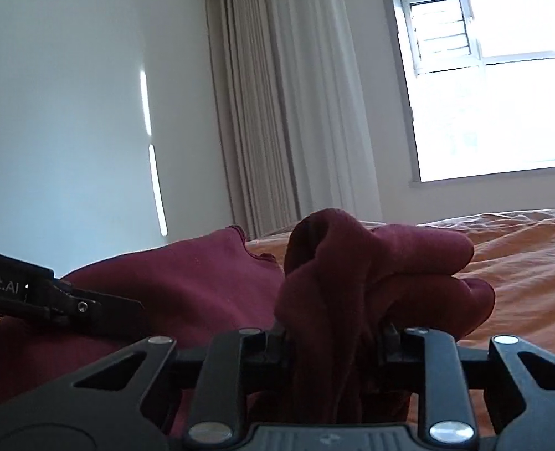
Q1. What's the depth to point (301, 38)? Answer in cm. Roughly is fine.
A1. approx. 277 centimeters

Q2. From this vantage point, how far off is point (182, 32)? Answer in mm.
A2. approx. 2723 millimeters

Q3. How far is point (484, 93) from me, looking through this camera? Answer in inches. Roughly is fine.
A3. approx. 113 inches

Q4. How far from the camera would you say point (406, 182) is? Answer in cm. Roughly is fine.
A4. approx. 270 centimeters

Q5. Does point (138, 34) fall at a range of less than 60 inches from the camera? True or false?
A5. false

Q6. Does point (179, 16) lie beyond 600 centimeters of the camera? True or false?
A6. false

